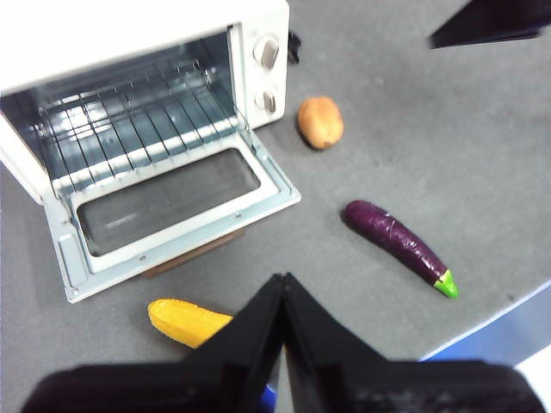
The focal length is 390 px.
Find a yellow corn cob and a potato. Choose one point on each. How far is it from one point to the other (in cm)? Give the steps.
Yellow corn cob: pixel (189, 321), depth ≈ 41.8 cm
Potato: pixel (319, 121), depth ≈ 56.7 cm
Offset across the image ≈ 29.0 cm
Depth offset = 56.7 - 41.8 = 14.9 cm
Straight-line distance = √(offset across the image² + depth offset²) = √(29.0² + 14.9²) = 32.6 cm
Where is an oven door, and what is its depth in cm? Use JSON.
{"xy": [171, 207], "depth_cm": 54.8}
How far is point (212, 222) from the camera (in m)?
0.488
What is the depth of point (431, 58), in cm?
73.3
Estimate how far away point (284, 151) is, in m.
0.609
